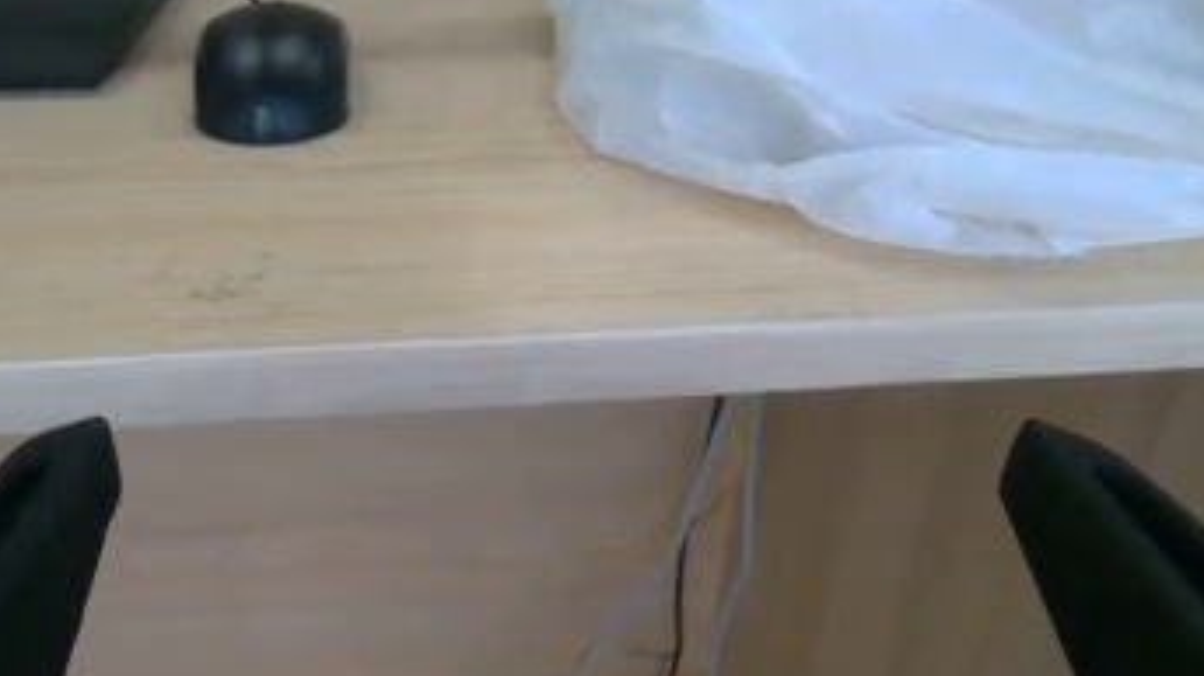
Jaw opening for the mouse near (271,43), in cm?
5.0 centimeters

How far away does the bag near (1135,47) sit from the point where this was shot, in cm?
27.1 centimeters

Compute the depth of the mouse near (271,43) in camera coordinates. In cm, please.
36.5 centimeters

